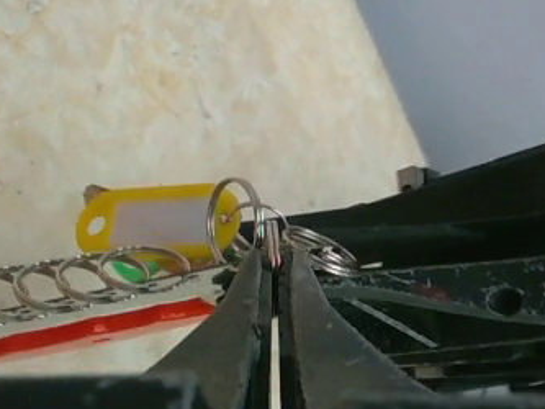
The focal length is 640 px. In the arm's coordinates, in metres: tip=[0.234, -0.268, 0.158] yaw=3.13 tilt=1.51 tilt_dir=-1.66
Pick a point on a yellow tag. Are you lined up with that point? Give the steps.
Yellow tag: pixel (162, 216)
Going straight down, the gripper lands at: (92, 335)
Error right in the image ≈ -0.012 m (measured in the arm's xy plane; from this camera angle, the point appears right of the landing spot)
Error up in the image ≈ 0.019 m
Image right, in the arm's axes = (cos(yaw), sin(yaw)) = (cos(3.13), sin(3.13)) = (-1.000, 0.012)
Image up, in the arm's axes = (-sin(yaw), cos(yaw)) = (-0.012, -1.000)
Move = error right × image right + error up × image up = -0.012 × (-1.000, 0.012) + 0.019 × (-0.012, -1.000) = (0.012, -0.019) m
Goal = tip + move = (0.234, -0.268) + (0.012, -0.019) = (0.246, -0.287) m
Distance to move = √(0.012² + (-0.019)²) = 0.022 m
Lined up (within 0.02 m)? 0.022 ≥ 0.02, so no
